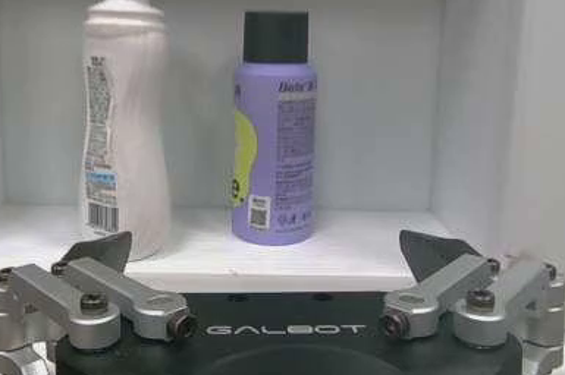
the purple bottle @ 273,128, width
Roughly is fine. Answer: ~4 cm
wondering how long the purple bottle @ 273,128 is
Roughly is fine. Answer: ~12 cm
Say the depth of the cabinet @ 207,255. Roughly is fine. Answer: ~29 cm
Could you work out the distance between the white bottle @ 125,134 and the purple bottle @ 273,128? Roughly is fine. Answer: ~7 cm
